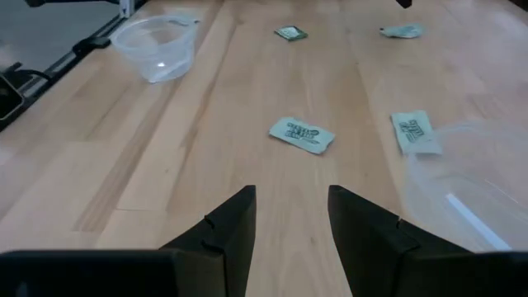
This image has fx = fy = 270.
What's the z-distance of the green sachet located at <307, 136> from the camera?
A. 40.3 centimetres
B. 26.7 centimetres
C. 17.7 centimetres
B
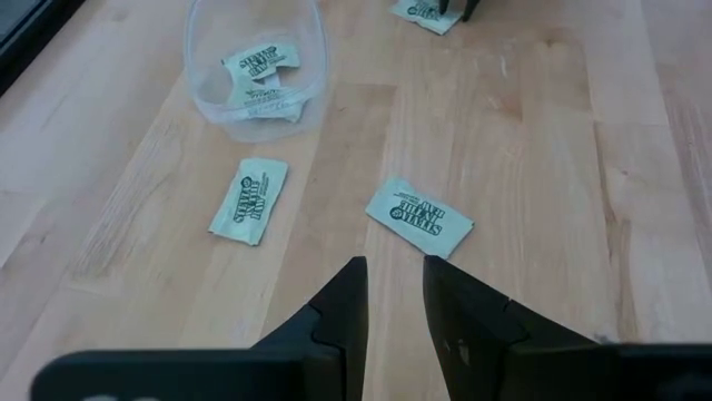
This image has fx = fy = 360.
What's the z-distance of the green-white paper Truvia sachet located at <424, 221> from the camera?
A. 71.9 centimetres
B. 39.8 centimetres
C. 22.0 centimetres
C
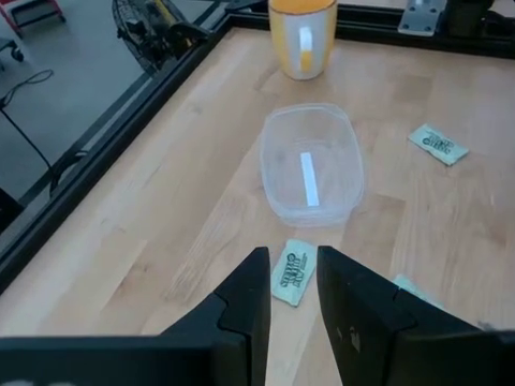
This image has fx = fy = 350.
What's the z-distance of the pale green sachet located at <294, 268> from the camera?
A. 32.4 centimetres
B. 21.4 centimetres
A
